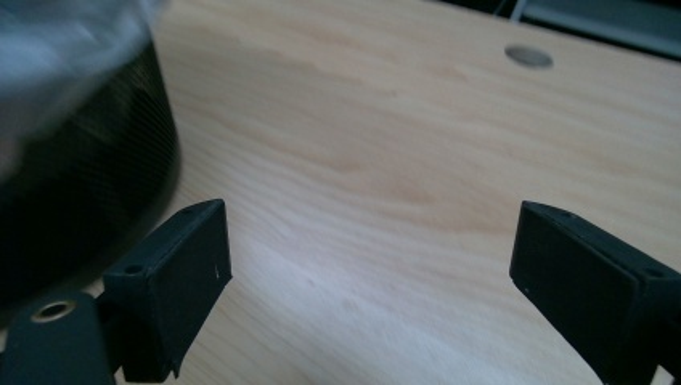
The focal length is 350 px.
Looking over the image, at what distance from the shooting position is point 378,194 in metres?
0.216

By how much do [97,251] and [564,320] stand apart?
0.629 ft

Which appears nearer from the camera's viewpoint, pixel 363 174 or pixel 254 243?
pixel 254 243

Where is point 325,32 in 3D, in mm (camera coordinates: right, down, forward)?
(-15, -167, 365)

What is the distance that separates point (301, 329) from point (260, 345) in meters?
0.019

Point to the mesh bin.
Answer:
[81,185]

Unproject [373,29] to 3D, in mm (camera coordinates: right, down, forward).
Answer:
(36, -177, 378)

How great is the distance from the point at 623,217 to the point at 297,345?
21.5 centimetres

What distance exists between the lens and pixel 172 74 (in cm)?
29.1

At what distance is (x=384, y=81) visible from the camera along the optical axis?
308 millimetres

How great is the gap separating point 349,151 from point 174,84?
159mm

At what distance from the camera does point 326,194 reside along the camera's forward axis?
0.700 feet

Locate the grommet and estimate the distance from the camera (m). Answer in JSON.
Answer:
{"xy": [529, 55], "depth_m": 0.365}

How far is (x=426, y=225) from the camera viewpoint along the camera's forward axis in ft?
0.666

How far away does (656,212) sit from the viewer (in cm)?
22.4

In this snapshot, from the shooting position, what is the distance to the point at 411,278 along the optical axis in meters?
0.179

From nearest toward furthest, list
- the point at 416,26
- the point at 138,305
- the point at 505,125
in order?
1. the point at 138,305
2. the point at 505,125
3. the point at 416,26

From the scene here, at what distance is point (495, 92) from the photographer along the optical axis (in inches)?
12.18

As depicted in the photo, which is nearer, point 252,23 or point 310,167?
point 310,167
